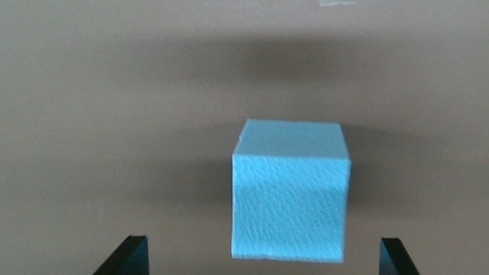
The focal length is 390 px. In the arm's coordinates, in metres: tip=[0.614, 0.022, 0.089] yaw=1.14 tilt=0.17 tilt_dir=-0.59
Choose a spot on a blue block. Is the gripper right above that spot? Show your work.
Blue block: pixel (290, 163)
Going straight down, the gripper lands at: (273, 188)
Offset right in the image ≈ 0.009 m
Offset up in the image ≈ 0.014 m
Image right, in the arm's axes = (cos(yaw), sin(yaw)) = (cos(1.14), sin(1.14)) = (0.418, 0.909)
Image up, in the arm's axes = (-sin(yaw), cos(yaw)) = (-0.909, 0.418)
Move = offset right × image right + offset up × image up = 0.009 × (0.418, 0.909) + 0.014 × (-0.909, 0.418) = (-0.009, 0.014) m
New position = tip + move = (0.614, 0.022) + (-0.009, 0.014) = (0.605, 0.036) m
Distance to move = √((-0.009)² + 0.014²) = 0.017 m
Lined up (within 0.02 m)? 0.017 < 0.02, so yes
